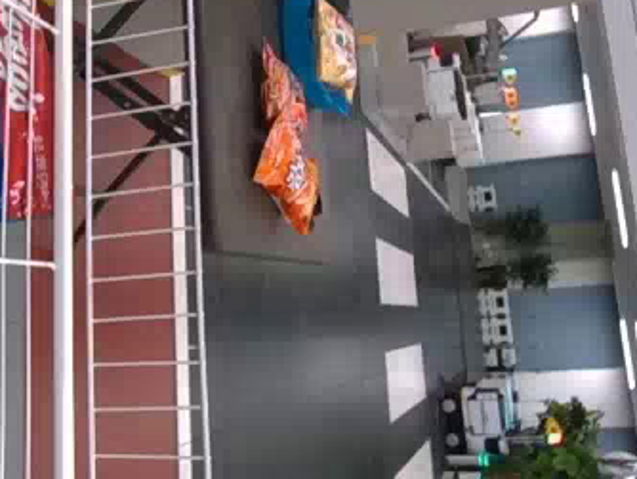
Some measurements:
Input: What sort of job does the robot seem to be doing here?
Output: Possibly handling or shelving snack bags
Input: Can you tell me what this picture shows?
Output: A sideways view of a room with snack bags on a dark surface, a white wire rack in front, and plants, white chairs and machines in the background.
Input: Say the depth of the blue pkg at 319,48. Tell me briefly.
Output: Somewhere near 1.6 meters.
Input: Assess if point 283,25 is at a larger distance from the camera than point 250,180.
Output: yes
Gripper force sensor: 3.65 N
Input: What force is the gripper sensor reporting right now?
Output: 3.65 N
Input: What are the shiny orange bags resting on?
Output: A dark tabletop
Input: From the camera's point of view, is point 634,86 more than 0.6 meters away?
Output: no
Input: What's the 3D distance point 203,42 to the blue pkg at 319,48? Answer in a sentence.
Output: My estimate is 0.4 meters.
